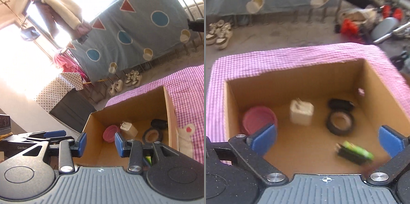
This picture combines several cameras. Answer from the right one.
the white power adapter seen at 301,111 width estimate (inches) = 1.8
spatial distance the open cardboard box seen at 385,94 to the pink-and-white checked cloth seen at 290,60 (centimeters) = 29.3
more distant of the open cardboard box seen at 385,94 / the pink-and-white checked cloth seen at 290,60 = pink-and-white checked cloth
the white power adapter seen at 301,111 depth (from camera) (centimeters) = 33.8
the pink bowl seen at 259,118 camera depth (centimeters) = 34.2
